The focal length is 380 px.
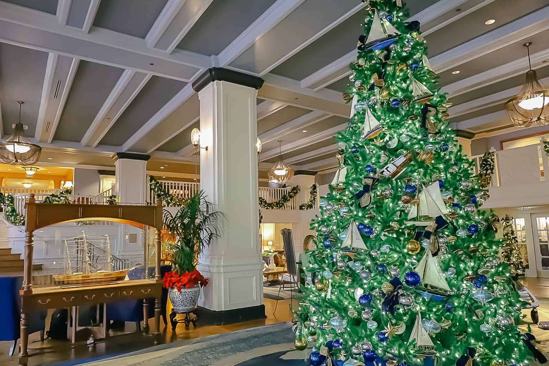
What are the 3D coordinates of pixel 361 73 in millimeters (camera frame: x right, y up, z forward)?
(647, 815, 2809)

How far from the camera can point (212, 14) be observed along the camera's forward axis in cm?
457

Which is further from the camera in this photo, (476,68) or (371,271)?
(476,68)

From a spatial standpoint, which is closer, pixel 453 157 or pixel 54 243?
pixel 453 157

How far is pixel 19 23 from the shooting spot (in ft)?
14.5

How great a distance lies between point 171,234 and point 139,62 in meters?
2.51

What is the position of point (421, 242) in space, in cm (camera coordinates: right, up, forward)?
(91, -37, 232)

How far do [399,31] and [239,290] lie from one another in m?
3.91

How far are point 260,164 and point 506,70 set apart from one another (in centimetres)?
876

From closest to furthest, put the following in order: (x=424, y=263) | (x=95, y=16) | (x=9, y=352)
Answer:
1. (x=424, y=263)
2. (x=9, y=352)
3. (x=95, y=16)

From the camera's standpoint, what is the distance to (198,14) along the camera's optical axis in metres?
4.40

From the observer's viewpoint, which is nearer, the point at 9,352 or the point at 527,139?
the point at 9,352

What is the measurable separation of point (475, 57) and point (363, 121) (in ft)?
13.1

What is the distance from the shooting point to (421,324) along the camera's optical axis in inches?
86.2

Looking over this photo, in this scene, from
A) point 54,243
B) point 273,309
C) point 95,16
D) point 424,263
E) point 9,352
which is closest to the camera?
point 424,263

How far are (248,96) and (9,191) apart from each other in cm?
1135

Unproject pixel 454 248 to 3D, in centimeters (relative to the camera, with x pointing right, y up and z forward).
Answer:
(112, -41, 233)

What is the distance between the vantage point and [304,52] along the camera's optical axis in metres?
5.49

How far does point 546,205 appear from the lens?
10052mm

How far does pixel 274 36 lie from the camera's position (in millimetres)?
4784

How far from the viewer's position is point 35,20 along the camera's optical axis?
14.8 ft

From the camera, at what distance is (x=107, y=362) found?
11.4 feet

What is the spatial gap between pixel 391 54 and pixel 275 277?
29.6 feet
